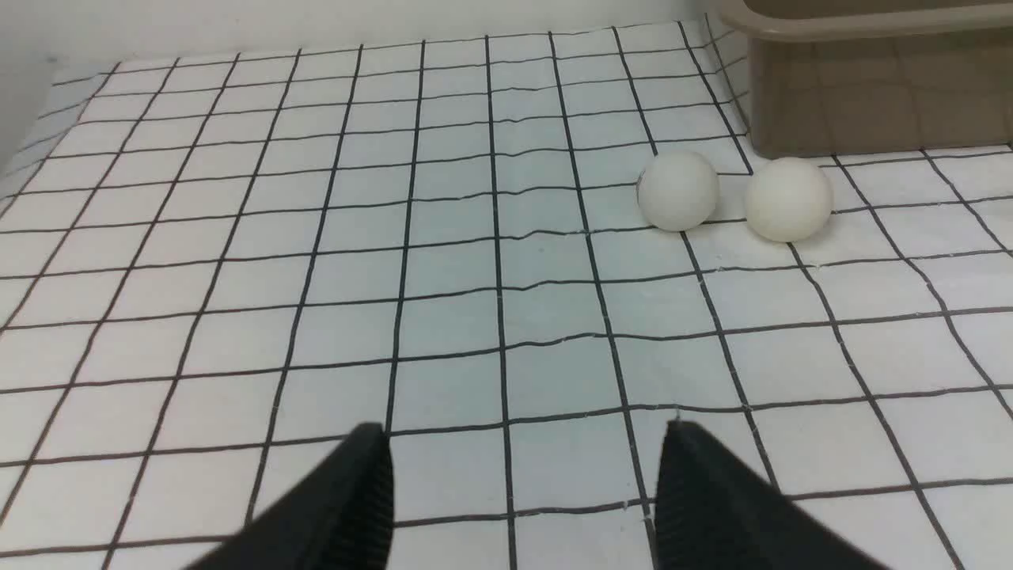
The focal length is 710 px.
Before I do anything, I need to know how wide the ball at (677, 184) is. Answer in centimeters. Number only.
3.8
